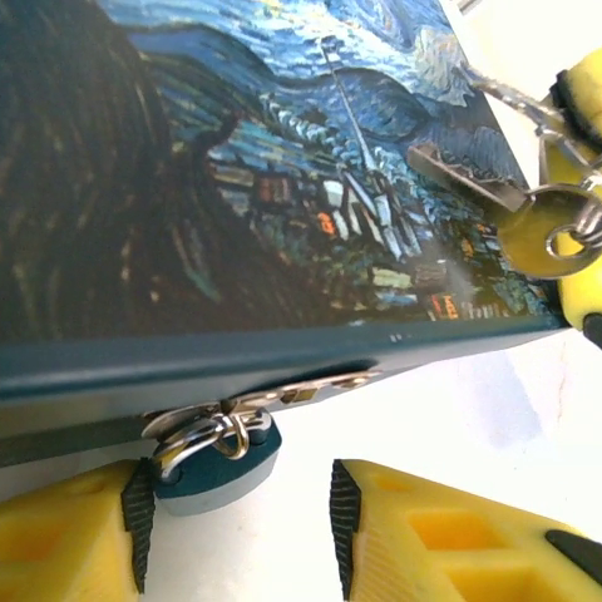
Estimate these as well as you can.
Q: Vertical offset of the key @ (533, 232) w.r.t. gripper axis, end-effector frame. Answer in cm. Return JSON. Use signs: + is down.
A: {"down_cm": -4.7}
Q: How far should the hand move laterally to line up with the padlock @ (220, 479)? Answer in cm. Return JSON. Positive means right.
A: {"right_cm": -0.4}
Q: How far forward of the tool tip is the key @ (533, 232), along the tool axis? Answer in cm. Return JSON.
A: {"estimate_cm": 1.0}
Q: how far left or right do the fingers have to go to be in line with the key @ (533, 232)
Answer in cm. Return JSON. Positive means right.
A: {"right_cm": 4.9}
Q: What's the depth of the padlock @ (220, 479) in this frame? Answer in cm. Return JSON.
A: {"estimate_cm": 9.1}
